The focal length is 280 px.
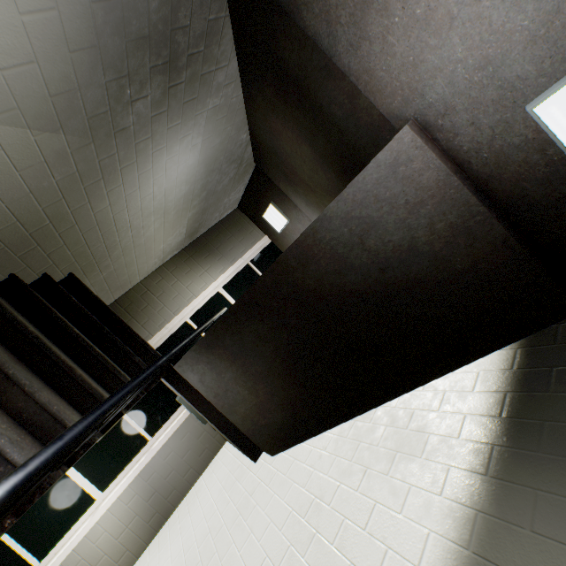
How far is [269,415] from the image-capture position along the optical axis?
292 cm

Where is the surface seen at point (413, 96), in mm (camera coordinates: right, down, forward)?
(718, -1025, 1559)

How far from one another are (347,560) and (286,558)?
576mm

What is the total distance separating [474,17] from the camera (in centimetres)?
124

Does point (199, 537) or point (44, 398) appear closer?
point (44, 398)

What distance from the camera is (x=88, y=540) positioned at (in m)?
3.76

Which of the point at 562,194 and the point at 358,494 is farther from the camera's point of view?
the point at 358,494

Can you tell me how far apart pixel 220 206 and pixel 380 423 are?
4472mm

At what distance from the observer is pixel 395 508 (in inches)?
64.1

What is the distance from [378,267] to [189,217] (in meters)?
3.52

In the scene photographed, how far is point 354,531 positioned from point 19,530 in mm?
4646

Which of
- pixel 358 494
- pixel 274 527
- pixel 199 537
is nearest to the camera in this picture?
pixel 358 494

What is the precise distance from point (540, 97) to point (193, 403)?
375cm

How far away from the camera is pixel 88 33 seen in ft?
4.81

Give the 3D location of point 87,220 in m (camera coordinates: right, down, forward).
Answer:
(-1.81, -0.58, 2.62)

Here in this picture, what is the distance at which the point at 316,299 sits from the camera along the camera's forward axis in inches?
86.7

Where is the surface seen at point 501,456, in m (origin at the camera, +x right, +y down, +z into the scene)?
(1.09, 0.87, 1.41)

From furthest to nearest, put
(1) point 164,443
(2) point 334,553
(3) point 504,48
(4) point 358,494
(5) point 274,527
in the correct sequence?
(1) point 164,443 > (5) point 274,527 > (4) point 358,494 > (2) point 334,553 > (3) point 504,48

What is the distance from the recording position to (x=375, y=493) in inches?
71.3

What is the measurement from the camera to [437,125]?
1578mm

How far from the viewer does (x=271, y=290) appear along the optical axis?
2301 mm

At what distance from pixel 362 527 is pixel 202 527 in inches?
95.0

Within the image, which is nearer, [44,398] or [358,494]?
[44,398]
